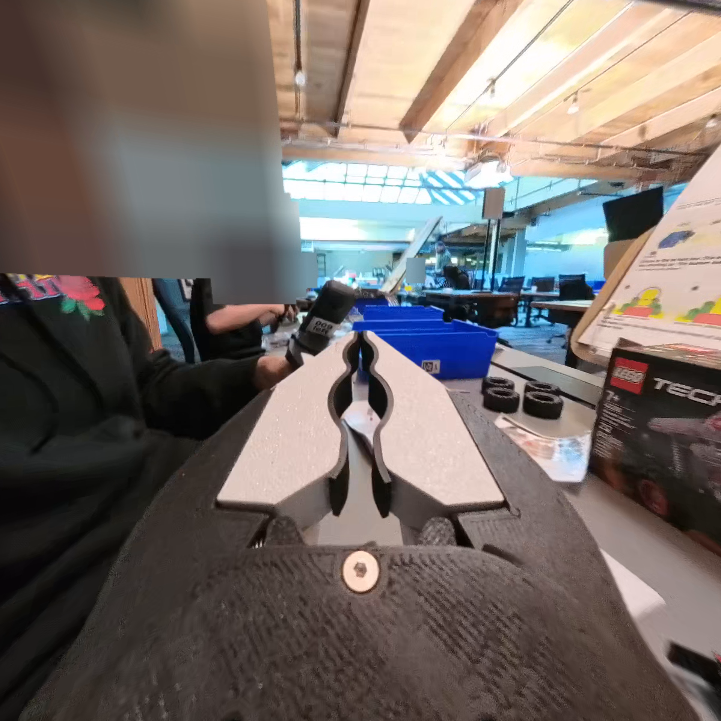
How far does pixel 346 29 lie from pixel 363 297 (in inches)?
134.77

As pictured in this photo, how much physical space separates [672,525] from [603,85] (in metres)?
6.099

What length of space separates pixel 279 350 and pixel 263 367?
57.6 centimetres

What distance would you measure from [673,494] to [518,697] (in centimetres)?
34.0

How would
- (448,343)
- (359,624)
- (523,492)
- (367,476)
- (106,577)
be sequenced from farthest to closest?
(448,343), (367,476), (106,577), (523,492), (359,624)

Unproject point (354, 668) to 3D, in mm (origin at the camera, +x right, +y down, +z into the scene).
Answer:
(-1, 41, 40)

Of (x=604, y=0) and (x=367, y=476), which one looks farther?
(x=604, y=0)

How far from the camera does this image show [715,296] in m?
0.358

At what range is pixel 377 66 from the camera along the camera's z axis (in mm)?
3667

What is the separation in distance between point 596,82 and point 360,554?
6195 millimetres

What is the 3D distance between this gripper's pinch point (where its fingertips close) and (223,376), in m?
0.362

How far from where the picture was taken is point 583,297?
406.4cm

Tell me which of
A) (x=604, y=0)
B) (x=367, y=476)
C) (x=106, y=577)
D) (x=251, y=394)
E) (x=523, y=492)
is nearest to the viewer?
(x=523, y=492)

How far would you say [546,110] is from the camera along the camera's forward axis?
4.519 meters

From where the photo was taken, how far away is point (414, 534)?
7.7 centimetres

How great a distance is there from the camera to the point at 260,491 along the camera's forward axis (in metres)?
0.066

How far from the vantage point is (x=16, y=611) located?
0.189m

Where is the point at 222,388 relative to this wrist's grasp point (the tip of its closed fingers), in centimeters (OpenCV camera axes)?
(-20.5, 5.6, 29.6)

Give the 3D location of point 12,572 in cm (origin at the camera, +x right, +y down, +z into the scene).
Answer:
(-21.9, 13.3, 19.0)

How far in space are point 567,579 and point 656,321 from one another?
50.9 centimetres

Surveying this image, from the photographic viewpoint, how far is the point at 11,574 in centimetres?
19.0

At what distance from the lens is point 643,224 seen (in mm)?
1572

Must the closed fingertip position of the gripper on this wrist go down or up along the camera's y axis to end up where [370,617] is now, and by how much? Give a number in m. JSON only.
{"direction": "down", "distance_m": 0.052}

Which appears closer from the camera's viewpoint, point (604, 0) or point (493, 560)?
point (493, 560)

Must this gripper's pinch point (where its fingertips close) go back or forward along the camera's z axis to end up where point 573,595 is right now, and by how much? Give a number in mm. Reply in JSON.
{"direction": "back", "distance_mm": 102}

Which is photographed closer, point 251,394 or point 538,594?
point 538,594

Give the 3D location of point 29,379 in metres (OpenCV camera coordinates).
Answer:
(-0.262, 0.015, 0.240)
